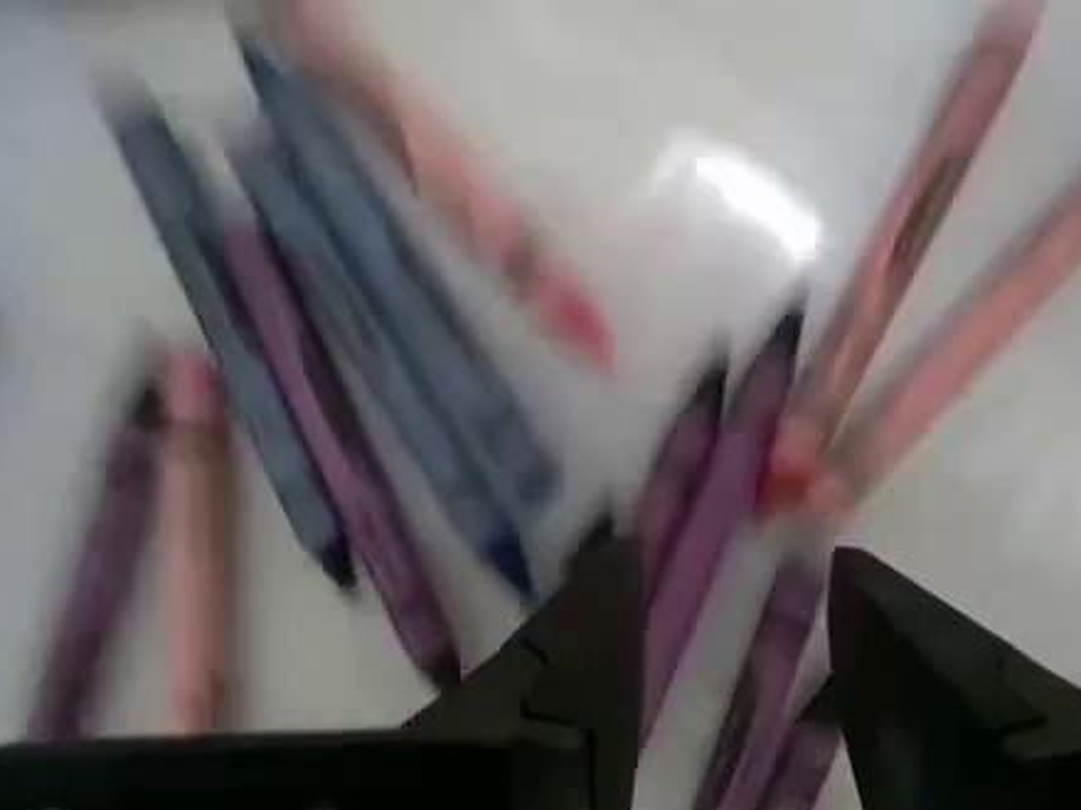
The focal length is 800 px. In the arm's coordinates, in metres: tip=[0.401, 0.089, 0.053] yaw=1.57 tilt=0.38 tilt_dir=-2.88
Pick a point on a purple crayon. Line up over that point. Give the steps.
Purple crayon: pixel (725, 496)
Going straight down, the gripper lands at: (738, 558)
Error right in the image ≈ -0.003 m
Error up in the image ≈ 0.011 m
Image right, in the arm's axes = (cos(yaw), sin(yaw)) = (cos(1.57), sin(1.57)) = (0.001, 1.000)
Image up, in the arm's axes = (-sin(yaw), cos(yaw)) = (-1.000, 0.001)
Move = error right * image right + error up * image up = -0.003 * (0.001, 1.000) + 0.011 * (-1.000, 0.001) = (-0.011, -0.003) m
New position = tip + move = (0.401, 0.089) + (-0.011, -0.003) = (0.390, 0.086) m
Length of the move = sqrt((-0.011)^2 + (-0.003)^2) = 0.011 m
Lined up already (within 0.02 m)? 0.011 < 0.02, so yes
